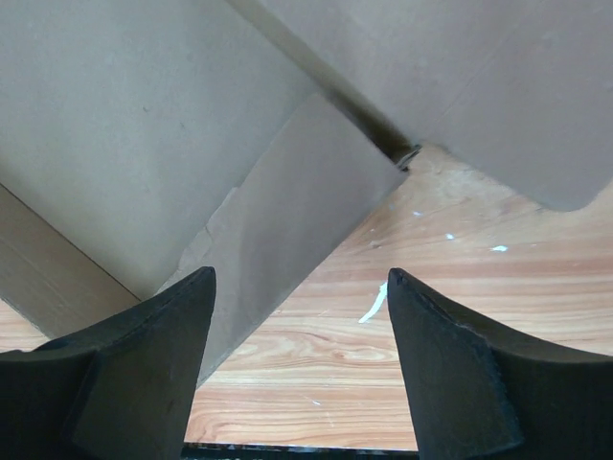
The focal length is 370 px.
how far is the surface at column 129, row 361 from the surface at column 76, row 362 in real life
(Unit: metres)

0.019 metres

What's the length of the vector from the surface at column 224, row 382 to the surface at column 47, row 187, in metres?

0.171 metres

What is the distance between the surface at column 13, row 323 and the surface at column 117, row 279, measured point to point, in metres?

0.105 metres

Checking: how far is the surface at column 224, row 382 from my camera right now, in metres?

0.254 metres

